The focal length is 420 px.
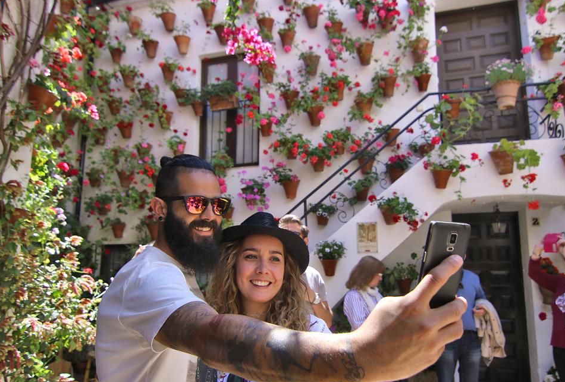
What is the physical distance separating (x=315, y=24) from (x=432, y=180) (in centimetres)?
361

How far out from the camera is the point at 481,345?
186 inches

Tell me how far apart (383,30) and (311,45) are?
124 cm

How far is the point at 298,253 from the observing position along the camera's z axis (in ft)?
7.26

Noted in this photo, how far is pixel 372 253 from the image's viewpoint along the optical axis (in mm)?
5428

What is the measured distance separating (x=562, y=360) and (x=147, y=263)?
13.9 feet

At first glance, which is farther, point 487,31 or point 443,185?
point 487,31

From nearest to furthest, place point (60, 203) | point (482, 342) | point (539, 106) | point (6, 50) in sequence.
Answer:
point (6, 50) < point (482, 342) < point (539, 106) < point (60, 203)

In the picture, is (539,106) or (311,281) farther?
(539,106)

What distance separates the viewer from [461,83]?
271 inches

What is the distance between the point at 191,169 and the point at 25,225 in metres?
2.08

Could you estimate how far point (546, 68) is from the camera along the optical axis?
6.14 m

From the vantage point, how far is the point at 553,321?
13.2ft

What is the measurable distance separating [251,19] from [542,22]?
15.4 ft

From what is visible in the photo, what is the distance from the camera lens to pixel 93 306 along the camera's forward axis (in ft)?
12.9

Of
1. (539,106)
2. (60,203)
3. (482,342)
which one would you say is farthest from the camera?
(60,203)

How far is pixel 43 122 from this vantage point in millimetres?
3569

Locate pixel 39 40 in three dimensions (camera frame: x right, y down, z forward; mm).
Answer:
(-2019, -1249, 3667)

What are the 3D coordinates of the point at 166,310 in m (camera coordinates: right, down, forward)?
(-0.30, 0.31, 1.11)

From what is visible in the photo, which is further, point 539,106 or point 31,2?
point 539,106

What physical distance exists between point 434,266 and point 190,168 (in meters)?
1.20

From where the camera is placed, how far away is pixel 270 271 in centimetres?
205

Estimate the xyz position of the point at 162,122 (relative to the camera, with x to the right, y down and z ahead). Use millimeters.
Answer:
(-2146, -1214, 7723)
